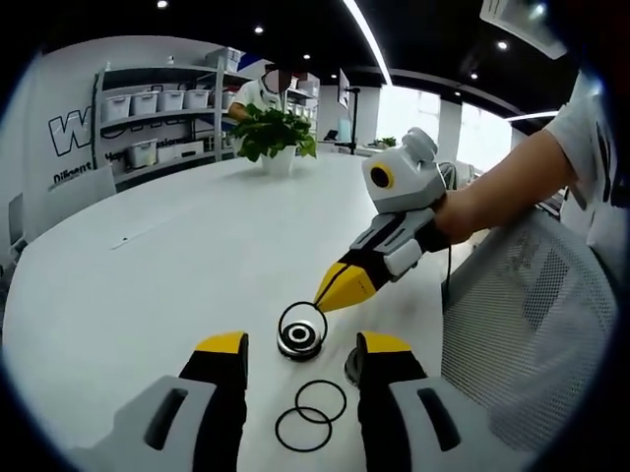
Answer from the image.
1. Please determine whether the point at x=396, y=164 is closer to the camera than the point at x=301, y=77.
Yes.
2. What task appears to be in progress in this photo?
Fitting a black ring onto a small round part
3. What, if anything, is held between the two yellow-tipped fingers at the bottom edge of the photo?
Nothing appears to be gripped between the two fingers, which are open and apart.
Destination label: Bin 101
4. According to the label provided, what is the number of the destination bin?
The destination is bin number 101.
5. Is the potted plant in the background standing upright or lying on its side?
The potted plant is standing upright.
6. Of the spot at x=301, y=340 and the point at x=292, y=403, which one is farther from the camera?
The farther one is the spot at x=301, y=340.
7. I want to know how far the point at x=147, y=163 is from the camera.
Maybe 1.601 m.
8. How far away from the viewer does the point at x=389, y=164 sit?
Somewhere near 0.179 m.
